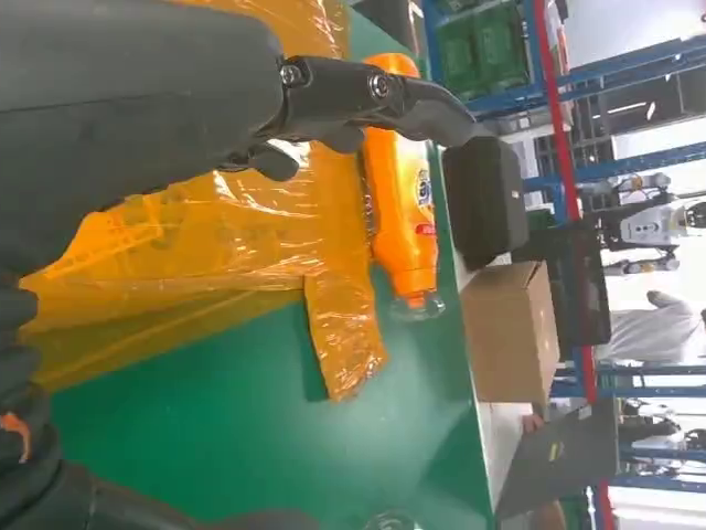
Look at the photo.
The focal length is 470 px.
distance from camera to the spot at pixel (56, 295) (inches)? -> About 9.0 in.
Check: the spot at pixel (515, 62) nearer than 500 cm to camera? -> yes
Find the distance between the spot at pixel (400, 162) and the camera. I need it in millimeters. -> Approximately 492 mm.
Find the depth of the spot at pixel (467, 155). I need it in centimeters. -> Somewhere near 81.4 cm.
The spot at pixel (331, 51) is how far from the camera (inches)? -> Approximately 19.9 in.
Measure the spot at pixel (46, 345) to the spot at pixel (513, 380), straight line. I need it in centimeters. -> roughly 71.2 cm
